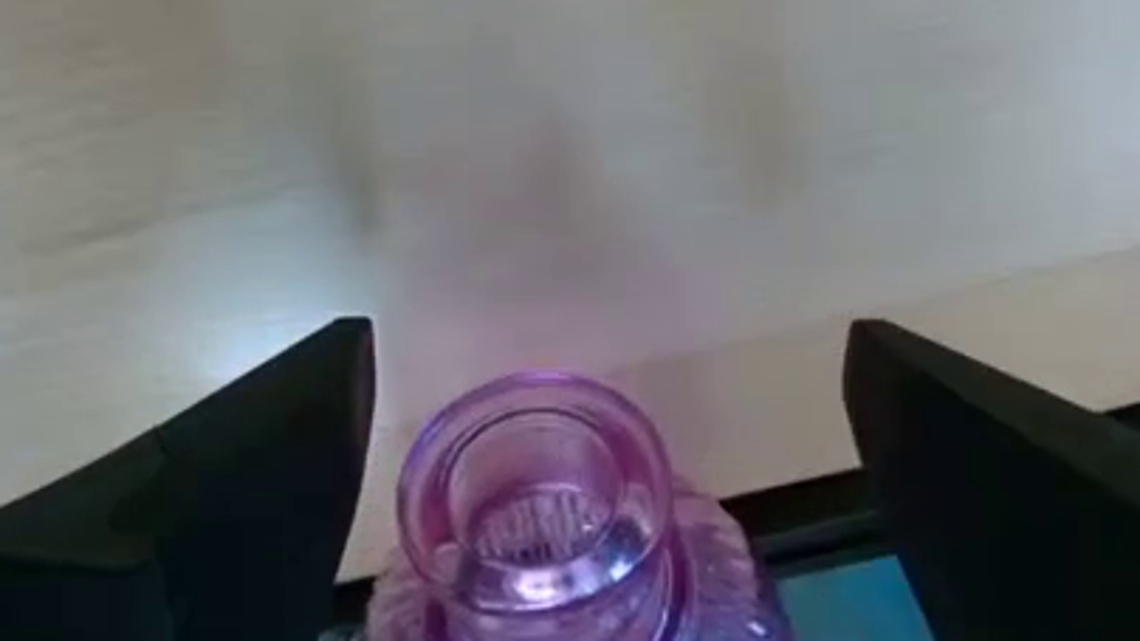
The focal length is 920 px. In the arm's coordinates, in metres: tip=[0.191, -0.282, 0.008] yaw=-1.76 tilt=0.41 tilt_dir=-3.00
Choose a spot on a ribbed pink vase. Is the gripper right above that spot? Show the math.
Ribbed pink vase: pixel (661, 619)
Spot straight below the gripper: (582, 264)
Offset right in the picture ≈ 0.002 m
Offset up in the picture ≈ -0.015 m
Picture right, in the arm's axes = (cos(yaw), sin(yaw)) = (cos(-1.76), sin(-1.76)) = (-0.188, -0.982)
Picture up, in the arm's axes = (-sin(yaw), cos(yaw)) = (0.982, -0.188)
Move = offset right × picture right + offset up × picture up = 0.002 × (-0.188, -0.982) + (-0.015) × (0.982, -0.188) = (-0.015, 0.001) m
Goal = tip + move = (0.191, -0.282) + (-0.015, 0.001) = (0.176, -0.281) m
Distance to move = √((-0.015)² + 0.001²) = 0.015 m
Lined up (within 0.02 m)? 0.015 < 0.02, so yes
